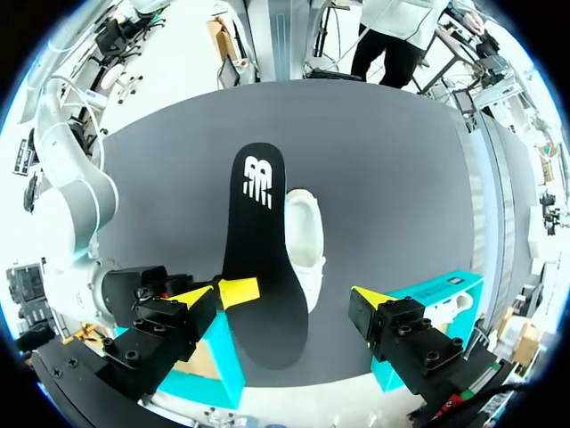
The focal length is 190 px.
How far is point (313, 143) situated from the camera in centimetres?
46.0

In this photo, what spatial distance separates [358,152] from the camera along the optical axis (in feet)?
1.50

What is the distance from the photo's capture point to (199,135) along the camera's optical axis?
46.6 cm

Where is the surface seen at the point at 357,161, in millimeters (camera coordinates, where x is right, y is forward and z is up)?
(196, 457, 151)

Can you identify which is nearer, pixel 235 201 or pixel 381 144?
pixel 235 201

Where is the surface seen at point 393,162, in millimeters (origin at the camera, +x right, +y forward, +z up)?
(312, 456, 159)

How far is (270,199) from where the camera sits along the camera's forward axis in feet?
0.63

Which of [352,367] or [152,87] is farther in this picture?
[152,87]

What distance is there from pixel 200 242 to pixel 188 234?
4.4 centimetres

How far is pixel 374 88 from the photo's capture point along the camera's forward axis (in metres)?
0.46

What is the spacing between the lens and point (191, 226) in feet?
1.51

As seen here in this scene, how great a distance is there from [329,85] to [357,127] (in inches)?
6.65

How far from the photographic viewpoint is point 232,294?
0.16m

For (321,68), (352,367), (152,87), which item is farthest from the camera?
(152,87)

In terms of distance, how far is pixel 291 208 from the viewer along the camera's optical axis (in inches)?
14.30

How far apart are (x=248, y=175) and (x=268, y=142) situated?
1.007ft

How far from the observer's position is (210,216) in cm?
46.1

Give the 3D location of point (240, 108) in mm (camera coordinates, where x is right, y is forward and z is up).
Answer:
(-123, 465, 316)

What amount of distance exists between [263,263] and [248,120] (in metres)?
0.43

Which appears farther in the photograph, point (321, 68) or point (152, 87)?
point (152, 87)

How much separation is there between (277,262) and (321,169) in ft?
1.10

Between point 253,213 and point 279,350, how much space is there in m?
0.15

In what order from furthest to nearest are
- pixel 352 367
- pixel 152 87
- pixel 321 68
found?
1. pixel 152 87
2. pixel 321 68
3. pixel 352 367
